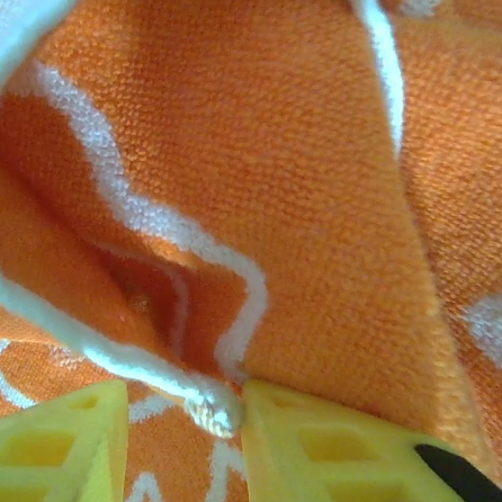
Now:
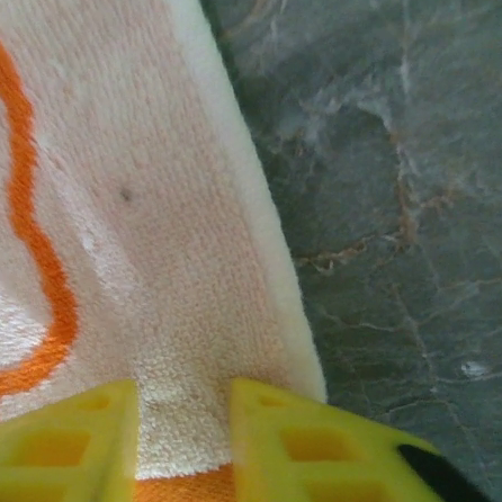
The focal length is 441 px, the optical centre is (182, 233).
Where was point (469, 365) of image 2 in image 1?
out of view
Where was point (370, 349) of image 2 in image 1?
out of view
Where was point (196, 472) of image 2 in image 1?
out of view
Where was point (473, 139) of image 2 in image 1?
out of view
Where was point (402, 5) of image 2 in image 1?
out of view
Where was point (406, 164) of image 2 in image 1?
out of view
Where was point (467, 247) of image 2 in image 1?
out of view
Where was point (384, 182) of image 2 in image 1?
out of view
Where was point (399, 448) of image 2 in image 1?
on the gripper
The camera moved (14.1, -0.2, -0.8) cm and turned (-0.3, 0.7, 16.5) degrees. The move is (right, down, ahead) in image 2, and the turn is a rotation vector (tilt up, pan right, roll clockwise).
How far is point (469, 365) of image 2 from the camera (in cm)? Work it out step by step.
Same point in image 1: out of view, so can't triangulate
Depth ≈ 8.4 cm
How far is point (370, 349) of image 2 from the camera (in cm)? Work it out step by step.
Same point in image 1: out of view, so can't triangulate
Depth ≈ 8.8 cm
